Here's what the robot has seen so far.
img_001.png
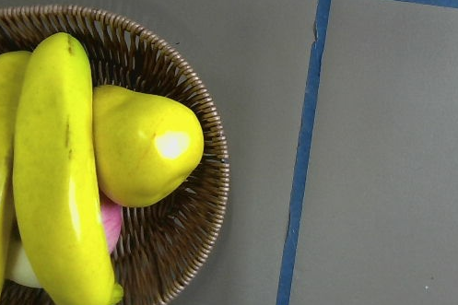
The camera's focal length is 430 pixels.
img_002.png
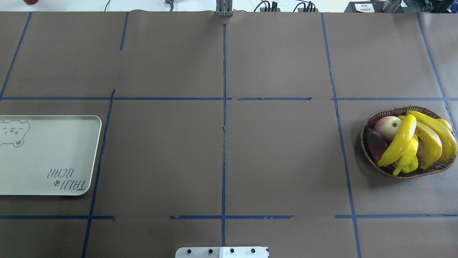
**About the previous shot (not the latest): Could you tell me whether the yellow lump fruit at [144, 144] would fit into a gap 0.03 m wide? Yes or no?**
no

